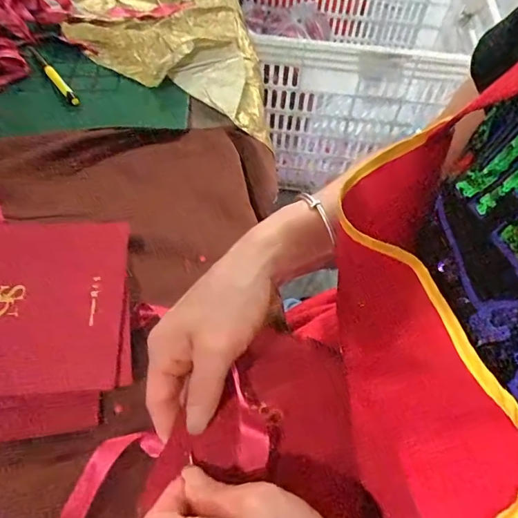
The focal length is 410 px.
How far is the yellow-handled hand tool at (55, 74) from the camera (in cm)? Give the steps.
Opposite edges: (28, 46), (78, 106)
Actual span across the view ≈ 9.1 cm
Apparent span = √((78 - 28)² + (106 - 46)²) = 78 px
Distance = focal length × actual span / apparent span = 410 × 9.1 / 78 = 47.8 cm
